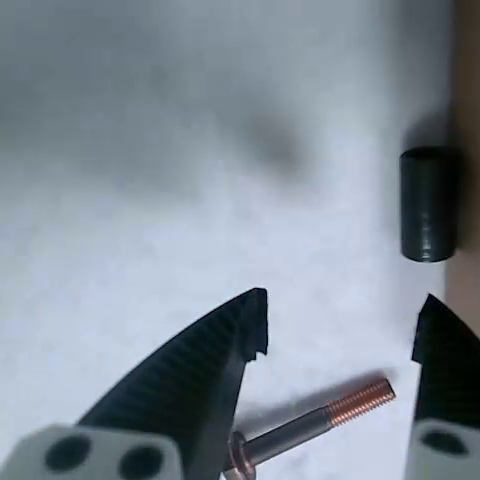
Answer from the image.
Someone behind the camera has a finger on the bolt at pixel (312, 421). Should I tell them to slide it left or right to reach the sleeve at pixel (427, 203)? right
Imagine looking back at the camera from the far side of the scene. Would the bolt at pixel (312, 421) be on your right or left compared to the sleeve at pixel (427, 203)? right
